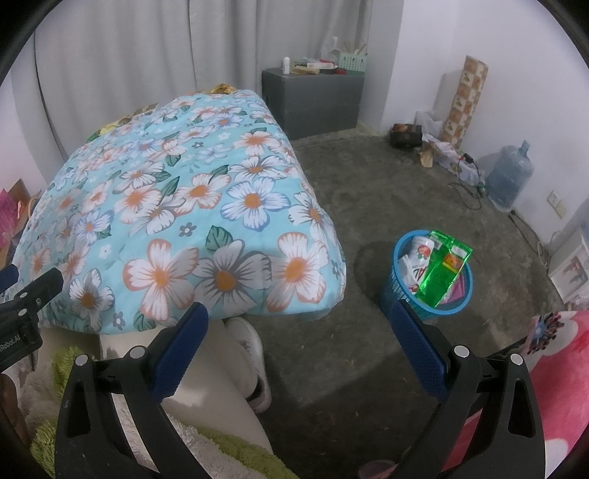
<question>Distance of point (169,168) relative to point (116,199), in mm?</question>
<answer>85 millimetres.</answer>
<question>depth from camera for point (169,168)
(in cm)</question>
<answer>25.8 centimetres.</answer>
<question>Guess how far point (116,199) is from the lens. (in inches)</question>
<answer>8.6 inches.</answer>
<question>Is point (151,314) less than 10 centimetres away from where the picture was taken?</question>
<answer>No.</answer>
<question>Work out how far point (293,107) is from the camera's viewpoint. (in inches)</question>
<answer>42.9 inches.</answer>
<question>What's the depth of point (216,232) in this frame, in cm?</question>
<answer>19.6 centimetres.</answer>
